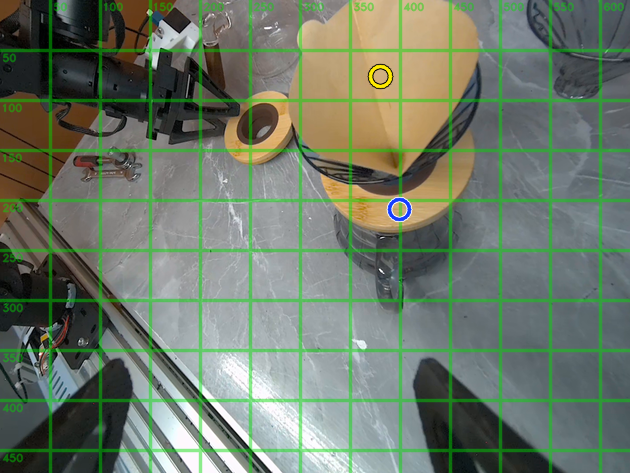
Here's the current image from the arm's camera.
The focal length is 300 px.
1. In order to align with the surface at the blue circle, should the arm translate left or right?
right
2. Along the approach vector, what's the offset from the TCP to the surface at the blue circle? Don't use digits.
four inches
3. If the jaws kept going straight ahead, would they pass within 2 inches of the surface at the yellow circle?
no
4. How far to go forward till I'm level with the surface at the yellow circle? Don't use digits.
five inches
